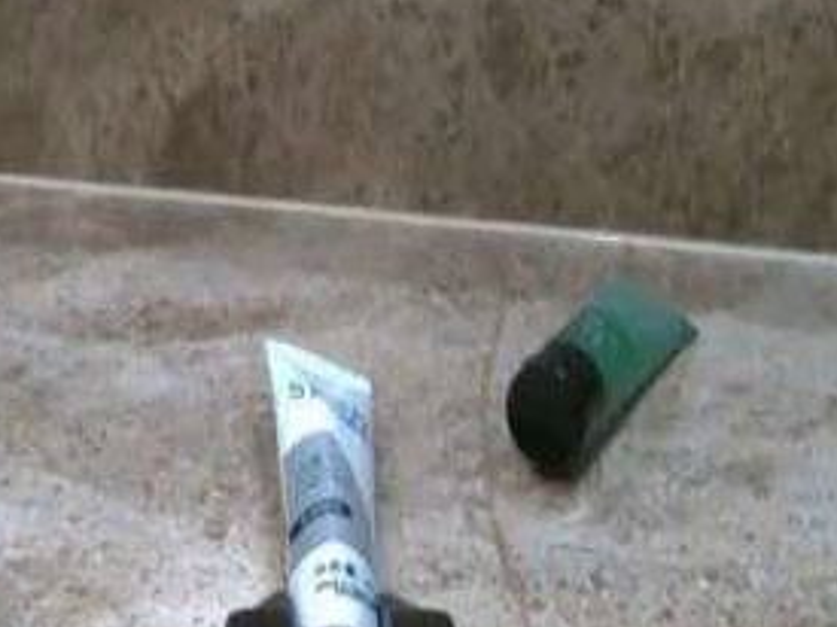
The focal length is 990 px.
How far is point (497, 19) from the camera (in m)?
0.377
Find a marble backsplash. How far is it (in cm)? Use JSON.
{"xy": [829, 35], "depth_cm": 35.6}
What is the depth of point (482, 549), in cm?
26.3
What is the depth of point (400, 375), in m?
0.322
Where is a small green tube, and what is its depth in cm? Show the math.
Position in the image: (570, 394)
Edges: (550, 341), (627, 406)
Size in pixels = sqrt((627 - 550)^2 + (406 - 341)^2) = 101 px
Real size: about 2.9 cm
Depth = focal length * real size / size in pixels = 990 * 2.9 / 101 = 28.4 cm
